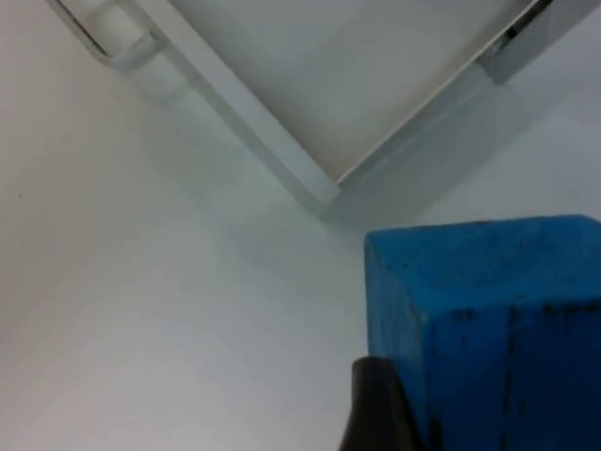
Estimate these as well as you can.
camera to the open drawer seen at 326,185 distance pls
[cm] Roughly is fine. 35 centimetres.
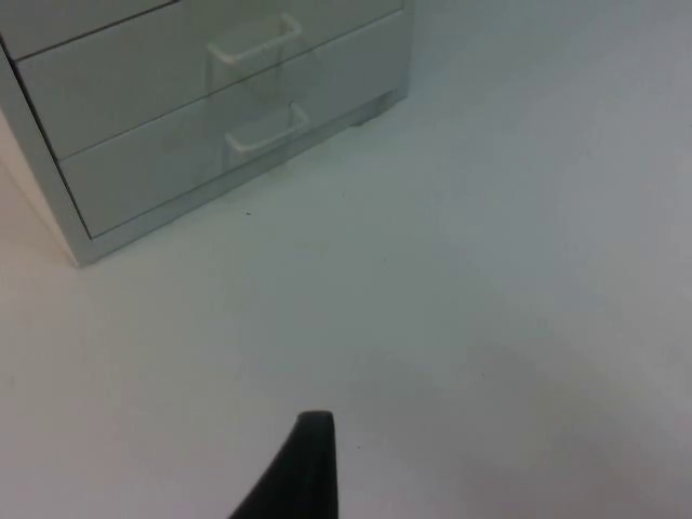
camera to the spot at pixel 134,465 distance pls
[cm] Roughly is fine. 41 centimetres.
